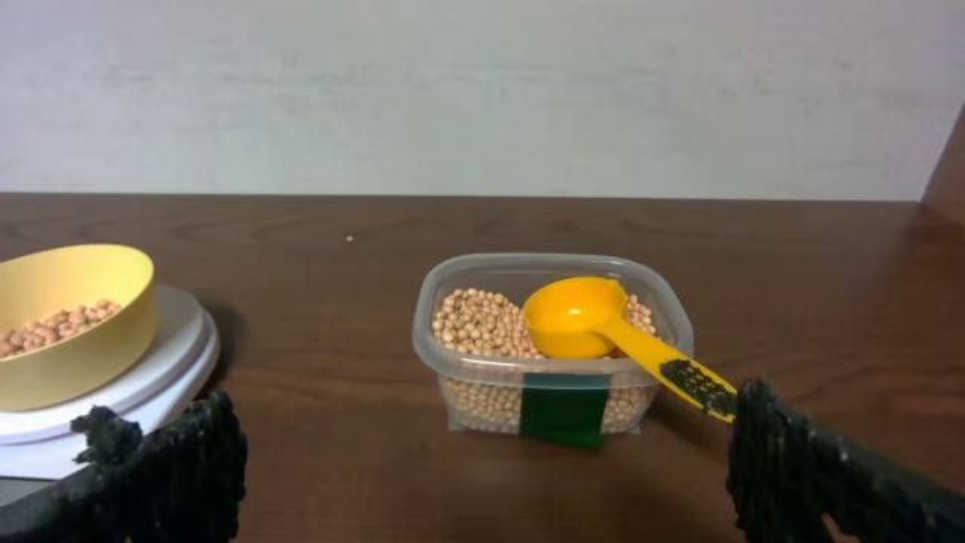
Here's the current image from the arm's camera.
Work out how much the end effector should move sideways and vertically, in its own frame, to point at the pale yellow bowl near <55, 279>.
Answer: The gripper should go 28.4 centimeters left and 7.0 centimeters down.
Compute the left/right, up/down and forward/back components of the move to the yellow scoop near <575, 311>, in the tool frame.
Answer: Using the gripper's own axes, the move from the fingertips to the yellow scoop near <575, 311> is 5.7 centimeters right, 7.5 centimeters down and 18.6 centimeters forward.
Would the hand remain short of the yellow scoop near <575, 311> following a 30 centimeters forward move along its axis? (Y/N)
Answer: N
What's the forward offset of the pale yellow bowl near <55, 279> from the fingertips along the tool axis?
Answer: 21.8 centimeters from the fingertips.
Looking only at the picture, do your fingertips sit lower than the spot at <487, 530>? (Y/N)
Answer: N.
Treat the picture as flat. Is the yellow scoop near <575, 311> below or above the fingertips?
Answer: The yellow scoop near <575, 311> appears above the fingertips in the picture.
